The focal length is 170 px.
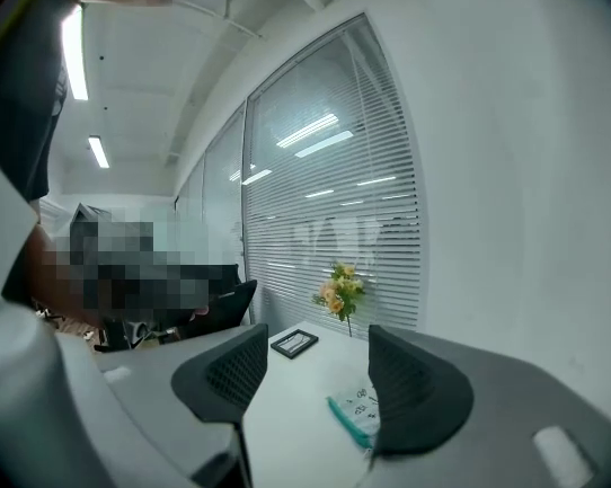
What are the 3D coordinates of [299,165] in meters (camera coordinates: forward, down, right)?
(0.832, -0.407, -0.035)

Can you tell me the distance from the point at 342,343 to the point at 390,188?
0.602 metres

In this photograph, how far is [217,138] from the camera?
1673mm

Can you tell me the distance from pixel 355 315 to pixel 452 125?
77.0cm

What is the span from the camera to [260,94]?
1.092m

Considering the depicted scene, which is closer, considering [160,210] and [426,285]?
[426,285]

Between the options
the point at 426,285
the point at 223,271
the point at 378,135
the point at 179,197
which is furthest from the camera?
the point at 179,197

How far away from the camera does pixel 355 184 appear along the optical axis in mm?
632

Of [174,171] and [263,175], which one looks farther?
[174,171]

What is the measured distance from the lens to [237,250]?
1.290 meters

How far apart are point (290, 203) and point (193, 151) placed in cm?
271.6

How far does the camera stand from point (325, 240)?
745mm

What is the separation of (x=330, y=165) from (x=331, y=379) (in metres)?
0.792

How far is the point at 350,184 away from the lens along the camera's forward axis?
2.123ft

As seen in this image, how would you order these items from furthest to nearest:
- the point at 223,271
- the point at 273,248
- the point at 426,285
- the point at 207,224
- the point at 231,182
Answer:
the point at 207,224 > the point at 231,182 > the point at 273,248 > the point at 223,271 > the point at 426,285

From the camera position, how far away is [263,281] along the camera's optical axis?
1.098 m

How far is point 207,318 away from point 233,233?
0.699 meters

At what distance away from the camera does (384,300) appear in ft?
1.867

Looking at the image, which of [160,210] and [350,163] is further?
[160,210]

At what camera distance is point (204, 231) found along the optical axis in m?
1.905

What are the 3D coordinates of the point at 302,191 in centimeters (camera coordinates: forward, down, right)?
(82.4, -26.3, -1.5)

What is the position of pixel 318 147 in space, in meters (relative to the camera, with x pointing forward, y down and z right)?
(0.744, -0.462, 0.058)

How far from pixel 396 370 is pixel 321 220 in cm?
70.8
